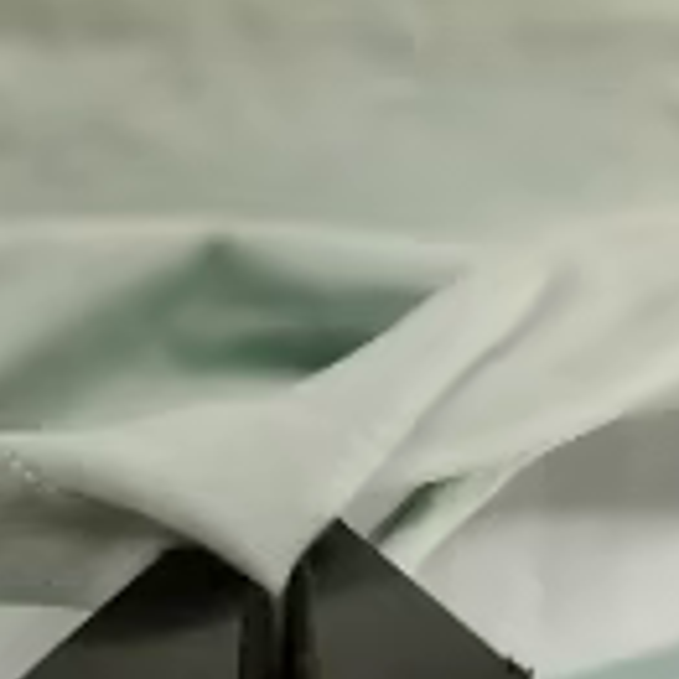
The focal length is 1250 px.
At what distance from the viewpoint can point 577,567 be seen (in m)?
0.404

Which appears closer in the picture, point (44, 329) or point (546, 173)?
point (44, 329)

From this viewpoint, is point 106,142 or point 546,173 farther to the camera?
point 546,173

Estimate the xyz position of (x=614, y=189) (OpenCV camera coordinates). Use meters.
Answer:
(0.089, -0.049, 0.408)

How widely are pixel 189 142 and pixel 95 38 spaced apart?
35 mm

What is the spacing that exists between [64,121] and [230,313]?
0.205 ft

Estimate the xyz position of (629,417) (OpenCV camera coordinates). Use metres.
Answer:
(0.096, 0.026, 0.418)

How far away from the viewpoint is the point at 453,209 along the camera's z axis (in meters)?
0.368

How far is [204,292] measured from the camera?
0.310m

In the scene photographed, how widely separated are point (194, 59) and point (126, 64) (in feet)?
0.063

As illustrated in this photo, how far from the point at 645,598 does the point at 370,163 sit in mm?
185

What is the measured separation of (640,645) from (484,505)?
9.6 cm

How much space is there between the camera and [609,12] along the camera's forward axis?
40.1cm

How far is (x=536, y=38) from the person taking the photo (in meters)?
0.385

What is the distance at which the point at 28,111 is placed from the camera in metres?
0.287

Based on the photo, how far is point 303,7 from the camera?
332 mm

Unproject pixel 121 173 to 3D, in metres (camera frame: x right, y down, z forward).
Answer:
(-0.053, -0.040, 0.302)

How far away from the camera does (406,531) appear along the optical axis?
1.135 ft

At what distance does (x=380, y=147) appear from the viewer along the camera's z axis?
351mm
